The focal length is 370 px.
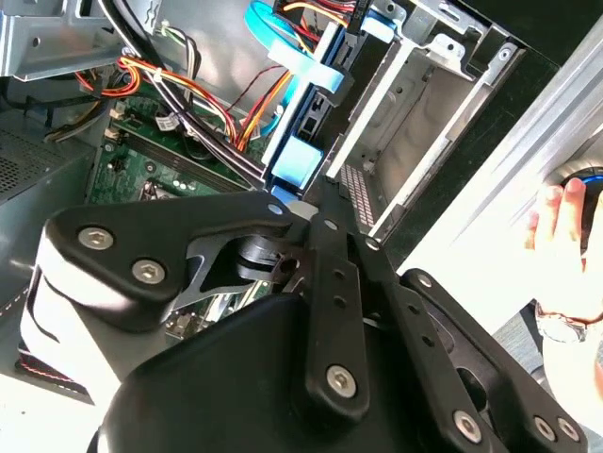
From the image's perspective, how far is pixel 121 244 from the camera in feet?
0.25

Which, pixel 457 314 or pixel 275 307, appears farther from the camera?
pixel 457 314

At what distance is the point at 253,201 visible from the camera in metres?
0.12

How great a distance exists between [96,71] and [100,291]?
0.31 meters

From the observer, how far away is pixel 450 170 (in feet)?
0.65

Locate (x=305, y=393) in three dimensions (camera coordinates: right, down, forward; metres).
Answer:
(0.001, 0.028, 0.062)

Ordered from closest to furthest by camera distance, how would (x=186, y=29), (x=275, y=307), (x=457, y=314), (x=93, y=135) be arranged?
(x=275, y=307), (x=457, y=314), (x=186, y=29), (x=93, y=135)

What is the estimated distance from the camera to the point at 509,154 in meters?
0.37

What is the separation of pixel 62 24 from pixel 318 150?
0.18m

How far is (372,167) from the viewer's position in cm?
37.7

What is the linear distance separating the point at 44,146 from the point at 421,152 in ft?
1.10

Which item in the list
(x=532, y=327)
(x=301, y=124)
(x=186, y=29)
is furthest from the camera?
(x=532, y=327)

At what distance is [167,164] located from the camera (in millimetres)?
368

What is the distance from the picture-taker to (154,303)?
7.1 centimetres

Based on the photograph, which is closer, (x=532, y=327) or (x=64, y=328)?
(x=64, y=328)

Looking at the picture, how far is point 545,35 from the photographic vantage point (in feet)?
0.54

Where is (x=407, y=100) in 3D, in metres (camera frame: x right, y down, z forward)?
(0.099, -0.114, 0.343)

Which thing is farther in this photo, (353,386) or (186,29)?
(186,29)

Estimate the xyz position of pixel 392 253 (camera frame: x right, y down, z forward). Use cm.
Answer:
(5.5, 1.7, 22.3)

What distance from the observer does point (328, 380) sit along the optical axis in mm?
64

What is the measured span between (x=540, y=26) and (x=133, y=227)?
0.613 ft

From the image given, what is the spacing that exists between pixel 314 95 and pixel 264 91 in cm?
16.0

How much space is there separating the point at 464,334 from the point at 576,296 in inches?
14.52
